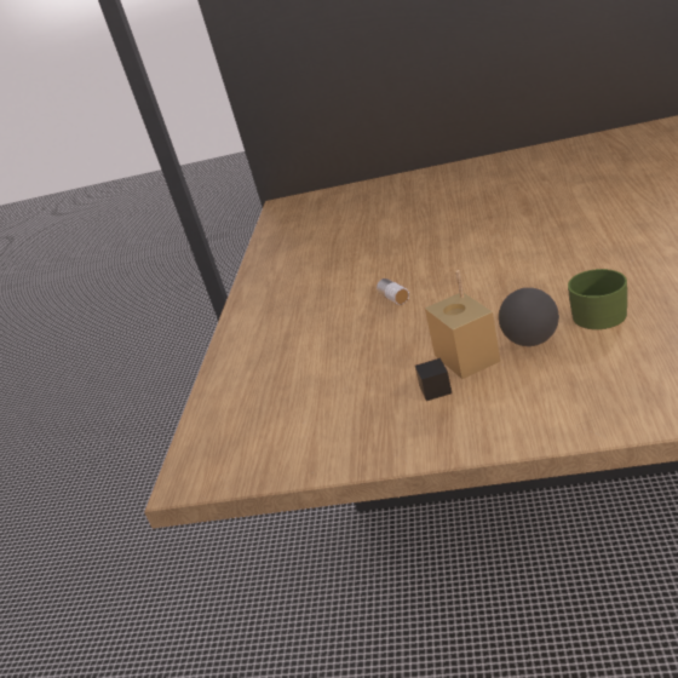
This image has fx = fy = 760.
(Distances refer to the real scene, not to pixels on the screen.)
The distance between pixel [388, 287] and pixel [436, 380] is 26.3 cm.
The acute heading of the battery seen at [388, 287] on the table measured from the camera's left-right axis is 61 deg.
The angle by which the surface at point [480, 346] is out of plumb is 0 deg.
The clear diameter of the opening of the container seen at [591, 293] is 6.6 cm.
